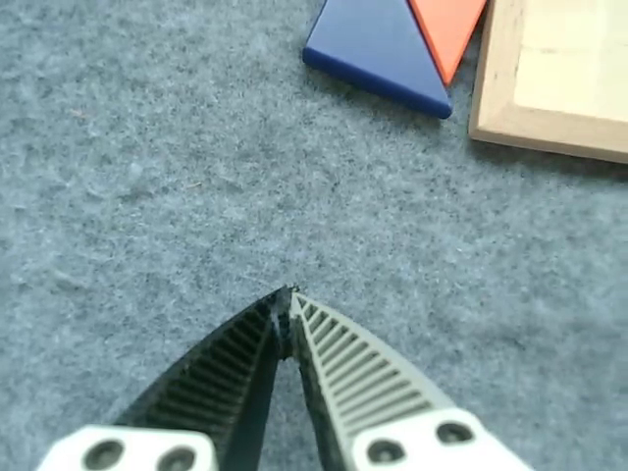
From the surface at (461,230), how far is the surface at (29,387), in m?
approximately 0.136 metres
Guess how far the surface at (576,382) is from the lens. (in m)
approximately 0.127 metres
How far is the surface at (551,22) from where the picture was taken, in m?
approximately 0.135 metres
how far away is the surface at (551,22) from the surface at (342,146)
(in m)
approximately 0.074 metres
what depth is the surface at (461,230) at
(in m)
approximately 0.133 metres
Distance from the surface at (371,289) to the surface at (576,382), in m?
approximately 0.063 metres
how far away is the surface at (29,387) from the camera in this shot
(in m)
approximately 0.130 metres
